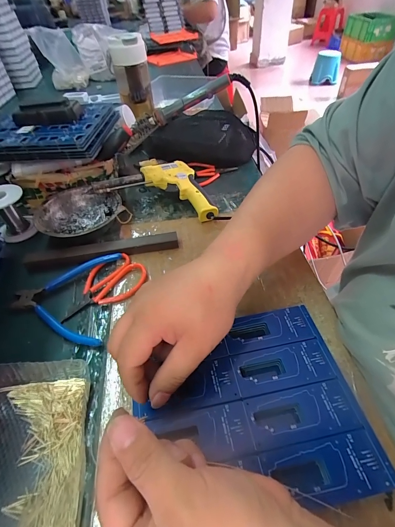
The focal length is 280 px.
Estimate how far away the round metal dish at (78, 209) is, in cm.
44.7
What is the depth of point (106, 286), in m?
0.358
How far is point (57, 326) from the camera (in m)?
0.345
